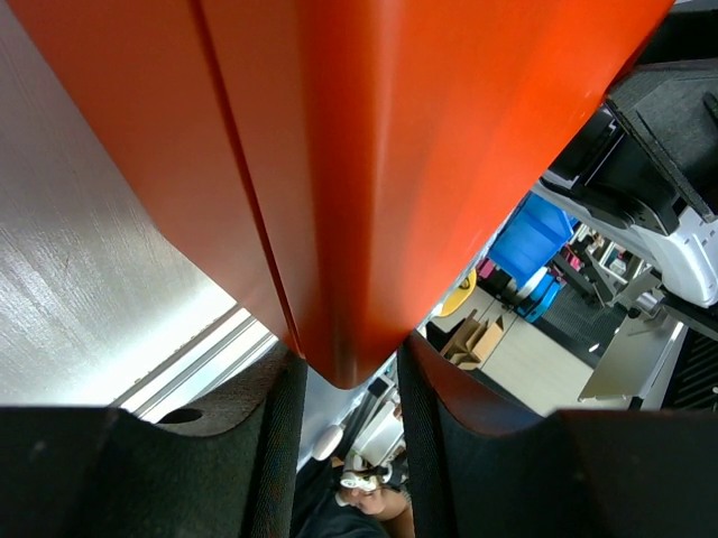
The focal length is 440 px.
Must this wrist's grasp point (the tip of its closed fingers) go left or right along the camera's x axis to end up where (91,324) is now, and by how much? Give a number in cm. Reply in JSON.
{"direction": "left", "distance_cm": 7.0}

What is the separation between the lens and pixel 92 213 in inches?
3.84

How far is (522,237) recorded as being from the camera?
0.925 metres

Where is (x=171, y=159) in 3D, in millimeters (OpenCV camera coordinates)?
(-31, -18, 71)

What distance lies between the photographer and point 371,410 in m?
0.740

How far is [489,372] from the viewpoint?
3530mm

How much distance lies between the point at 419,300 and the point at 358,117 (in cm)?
7.2

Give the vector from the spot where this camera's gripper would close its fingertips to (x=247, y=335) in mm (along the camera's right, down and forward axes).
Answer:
(-50, 12, 59)

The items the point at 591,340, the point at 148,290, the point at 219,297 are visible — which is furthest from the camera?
the point at 591,340

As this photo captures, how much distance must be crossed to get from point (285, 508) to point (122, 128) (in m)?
0.079

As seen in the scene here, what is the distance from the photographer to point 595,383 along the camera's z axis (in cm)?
97.0

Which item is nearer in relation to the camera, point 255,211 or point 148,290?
point 255,211

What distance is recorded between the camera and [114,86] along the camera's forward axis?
63 millimetres

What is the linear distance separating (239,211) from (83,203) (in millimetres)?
47

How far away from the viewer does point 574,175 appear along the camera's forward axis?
37.1 cm

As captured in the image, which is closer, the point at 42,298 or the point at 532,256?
the point at 42,298

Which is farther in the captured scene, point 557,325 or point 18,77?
point 557,325

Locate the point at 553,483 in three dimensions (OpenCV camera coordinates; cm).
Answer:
(1.7, 1.8, 3.7)

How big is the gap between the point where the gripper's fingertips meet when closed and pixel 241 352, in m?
0.088

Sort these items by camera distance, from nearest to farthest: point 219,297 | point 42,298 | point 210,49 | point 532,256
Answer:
point 210,49
point 42,298
point 219,297
point 532,256

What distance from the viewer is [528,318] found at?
391.3 cm

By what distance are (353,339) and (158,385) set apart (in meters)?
0.115

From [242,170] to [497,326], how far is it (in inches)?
111.18

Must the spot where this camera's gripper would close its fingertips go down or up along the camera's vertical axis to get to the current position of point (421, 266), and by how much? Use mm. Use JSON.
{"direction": "up", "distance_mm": 19}

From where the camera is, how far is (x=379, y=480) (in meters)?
0.889

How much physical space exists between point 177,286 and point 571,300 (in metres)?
4.405

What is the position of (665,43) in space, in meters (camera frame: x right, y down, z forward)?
(0.129, -0.096, 0.183)
